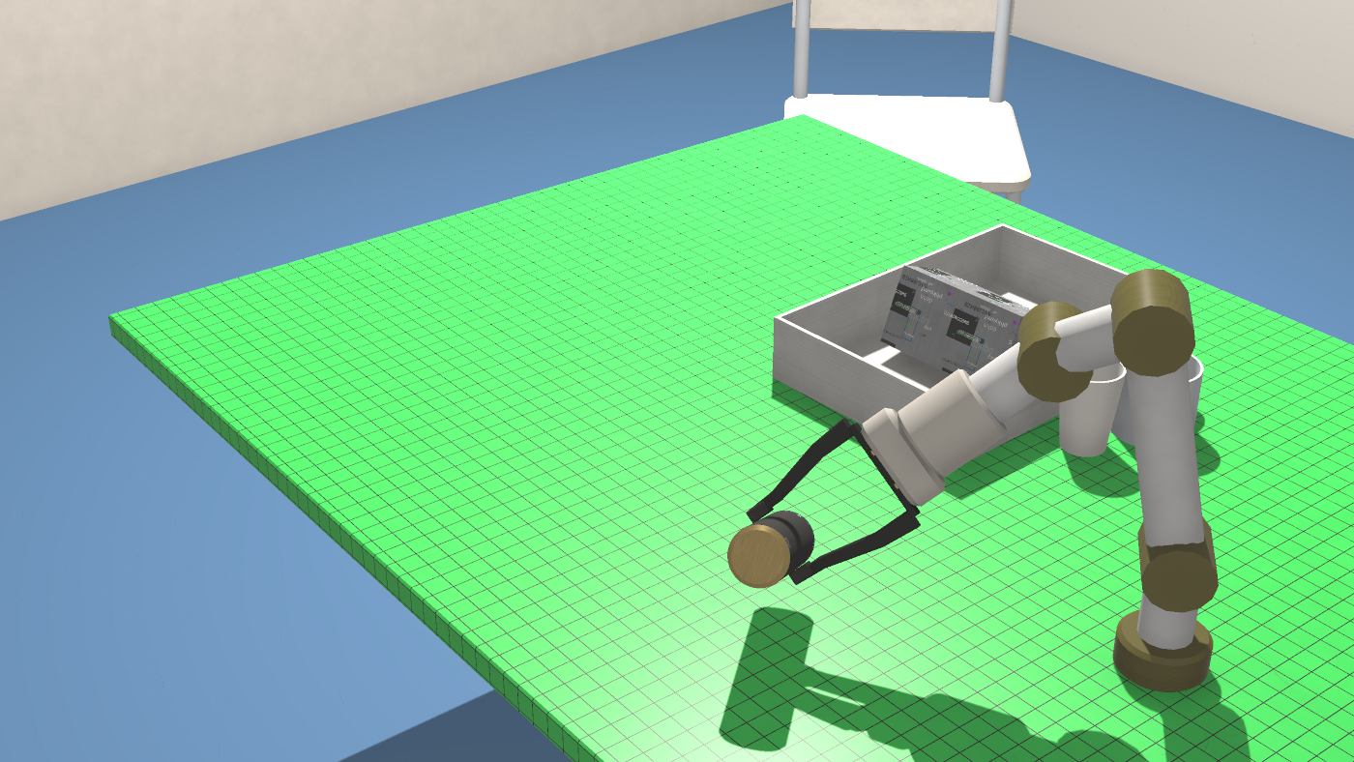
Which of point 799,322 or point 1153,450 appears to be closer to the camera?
point 1153,450

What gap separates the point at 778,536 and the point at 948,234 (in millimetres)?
933

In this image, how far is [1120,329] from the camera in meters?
1.351

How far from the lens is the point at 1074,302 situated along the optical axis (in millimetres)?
2105

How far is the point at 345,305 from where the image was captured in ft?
7.004

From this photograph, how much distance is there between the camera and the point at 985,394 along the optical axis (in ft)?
4.836

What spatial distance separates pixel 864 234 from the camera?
231.2 cm

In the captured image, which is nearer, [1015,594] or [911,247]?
[1015,594]

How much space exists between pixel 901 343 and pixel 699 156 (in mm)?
674

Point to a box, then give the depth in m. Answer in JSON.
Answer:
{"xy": [950, 321], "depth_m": 1.929}

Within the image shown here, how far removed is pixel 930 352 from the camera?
1.947 metres

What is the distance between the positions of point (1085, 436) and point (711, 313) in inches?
19.60

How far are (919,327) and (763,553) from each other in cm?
55.7

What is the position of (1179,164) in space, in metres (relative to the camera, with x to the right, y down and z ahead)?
(1.237, -0.532, 4.402)

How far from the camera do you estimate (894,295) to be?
2.060m

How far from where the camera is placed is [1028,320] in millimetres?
1491

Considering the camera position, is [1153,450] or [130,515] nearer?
[1153,450]

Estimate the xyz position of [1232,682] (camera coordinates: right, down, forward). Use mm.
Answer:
(469, 254, 1509)

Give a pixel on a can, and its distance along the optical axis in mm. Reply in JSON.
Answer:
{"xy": [770, 548], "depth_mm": 1475}
